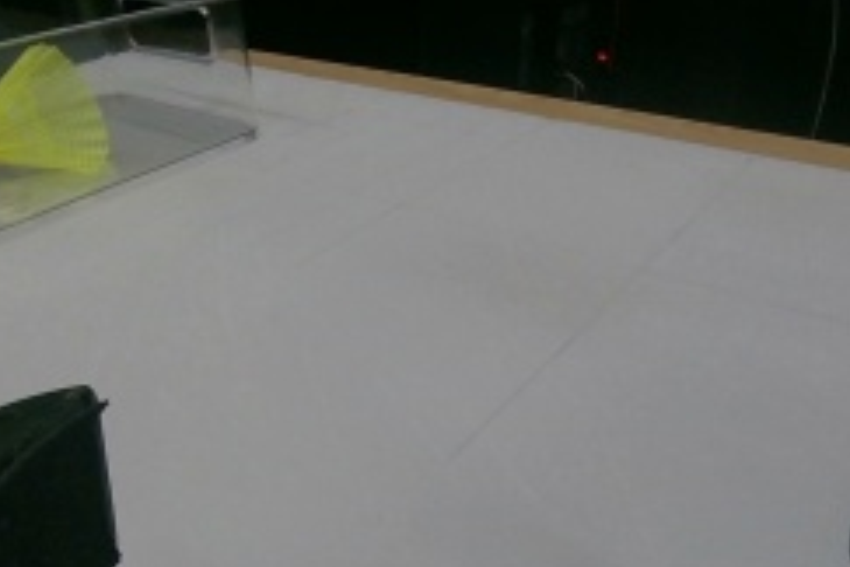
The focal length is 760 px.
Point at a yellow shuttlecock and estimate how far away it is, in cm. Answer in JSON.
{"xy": [36, 124], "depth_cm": 33.7}
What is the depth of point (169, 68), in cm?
38.1
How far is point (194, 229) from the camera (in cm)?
34.6
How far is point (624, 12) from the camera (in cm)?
163.4
